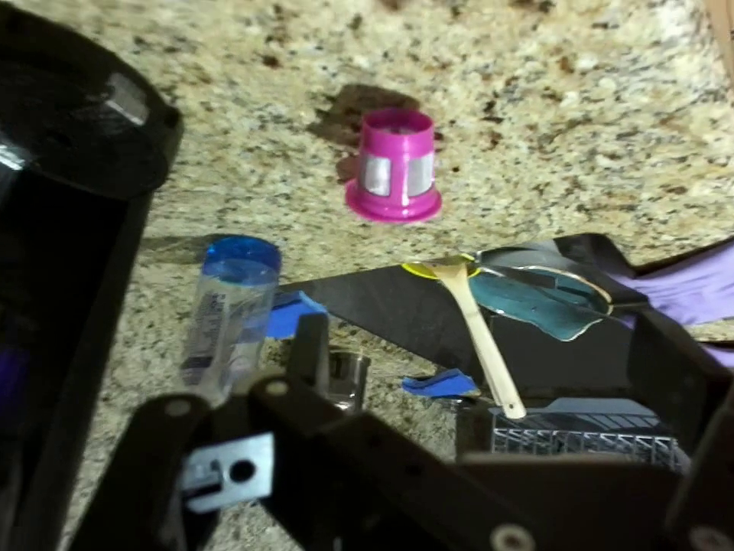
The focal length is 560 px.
**Question:** How far is it from the surface at column 127, row 235 over to the surface at column 43, row 396? Tell me briefly.
**Answer:** ~11.3 cm

**Question:** Of the surface at column 127, row 235 and the surface at column 96, row 465, which lies nearer to the camera? Tell me briefly.
**Answer:** The surface at column 127, row 235, I think.

**Question:** What's the spatial distance between the surface at column 455, row 44 and the surface at column 447, row 490? Tell me briefly.
**Answer:** About 21.1 cm.

**Question:** Along the viewing direction, how far away is the surface at column 43, row 396? Tell me briefly.
**Answer:** That's 31.5 cm.

**Question:** Give me the range from the camera to the surface at column 447, row 490. Tell me briefly.
**Answer:** It's 7.8 cm away.

